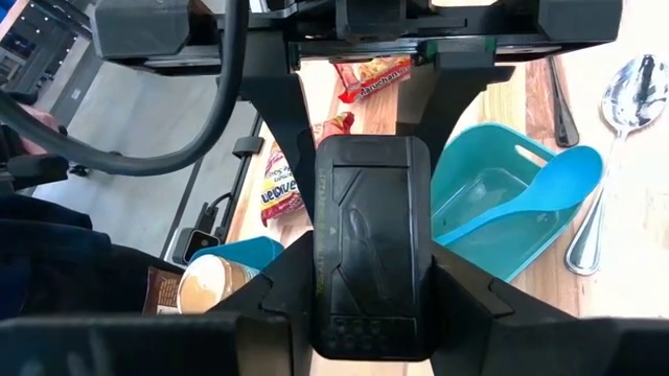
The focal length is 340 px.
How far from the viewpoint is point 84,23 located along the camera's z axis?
2718 mm

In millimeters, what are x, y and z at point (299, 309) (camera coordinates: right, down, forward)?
(-7, 25, 70)

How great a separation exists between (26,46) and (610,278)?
3539 mm

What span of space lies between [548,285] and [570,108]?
0.16 meters

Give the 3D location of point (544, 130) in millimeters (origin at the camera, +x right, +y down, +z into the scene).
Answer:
(190, -54, 305)

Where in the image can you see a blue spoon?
(523, 193)

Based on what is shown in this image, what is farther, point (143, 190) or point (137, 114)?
point (137, 114)

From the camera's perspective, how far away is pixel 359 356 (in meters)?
0.08

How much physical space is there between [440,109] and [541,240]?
19.7cm

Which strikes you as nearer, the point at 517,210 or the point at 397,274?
the point at 397,274

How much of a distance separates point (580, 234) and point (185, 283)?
0.33 m

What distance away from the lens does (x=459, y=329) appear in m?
0.07

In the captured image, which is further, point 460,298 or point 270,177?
point 270,177

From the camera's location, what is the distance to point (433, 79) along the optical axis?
4.83 inches

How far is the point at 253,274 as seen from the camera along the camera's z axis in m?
0.30

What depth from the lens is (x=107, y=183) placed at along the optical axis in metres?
2.68

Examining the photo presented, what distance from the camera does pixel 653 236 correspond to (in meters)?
0.24

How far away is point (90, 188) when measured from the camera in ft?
9.20
